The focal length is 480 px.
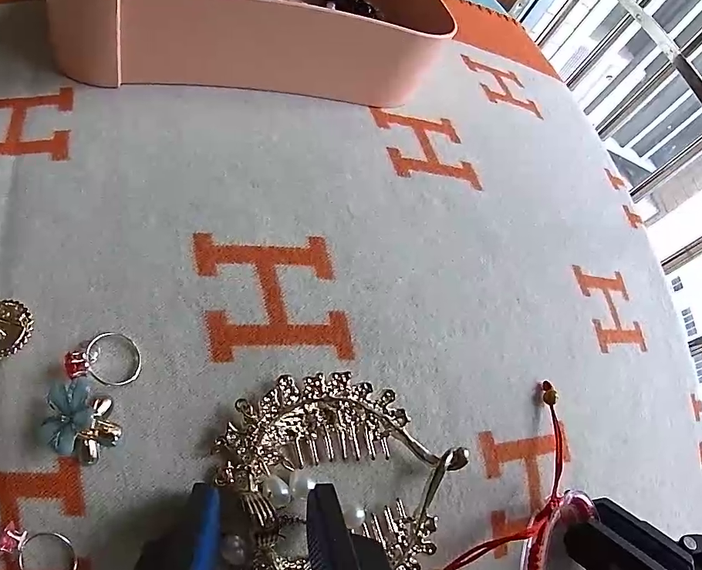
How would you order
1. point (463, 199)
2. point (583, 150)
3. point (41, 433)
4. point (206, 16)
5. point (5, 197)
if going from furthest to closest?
point (583, 150) → point (463, 199) → point (206, 16) → point (5, 197) → point (41, 433)

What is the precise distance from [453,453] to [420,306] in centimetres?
5.3

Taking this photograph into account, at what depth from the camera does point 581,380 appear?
189 millimetres

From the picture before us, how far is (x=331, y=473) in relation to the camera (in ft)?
0.43

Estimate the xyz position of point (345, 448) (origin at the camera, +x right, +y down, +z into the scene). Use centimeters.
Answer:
(-0.1, 4.8, 13.6)

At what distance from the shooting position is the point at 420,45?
18.3 cm

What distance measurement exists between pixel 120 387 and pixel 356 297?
8.2 cm

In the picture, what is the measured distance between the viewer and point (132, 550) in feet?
0.33

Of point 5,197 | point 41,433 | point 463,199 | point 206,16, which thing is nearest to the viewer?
point 41,433

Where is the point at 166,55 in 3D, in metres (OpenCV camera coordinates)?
(-0.067, -0.096, 0.164)

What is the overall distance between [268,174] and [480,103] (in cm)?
14.8

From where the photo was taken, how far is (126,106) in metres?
0.17

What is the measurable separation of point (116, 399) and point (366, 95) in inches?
6.55

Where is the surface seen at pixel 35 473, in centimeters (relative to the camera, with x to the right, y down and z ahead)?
(-8.5, 4.9, 10.0)

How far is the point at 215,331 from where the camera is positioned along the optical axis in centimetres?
13.8

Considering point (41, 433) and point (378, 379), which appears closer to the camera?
point (41, 433)

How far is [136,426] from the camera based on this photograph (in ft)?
0.38

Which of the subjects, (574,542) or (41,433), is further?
(574,542)

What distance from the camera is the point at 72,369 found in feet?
0.36

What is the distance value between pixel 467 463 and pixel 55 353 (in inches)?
5.39

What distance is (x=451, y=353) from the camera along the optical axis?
0.549ft

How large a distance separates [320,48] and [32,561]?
0.676ft

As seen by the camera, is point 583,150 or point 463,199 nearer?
point 463,199
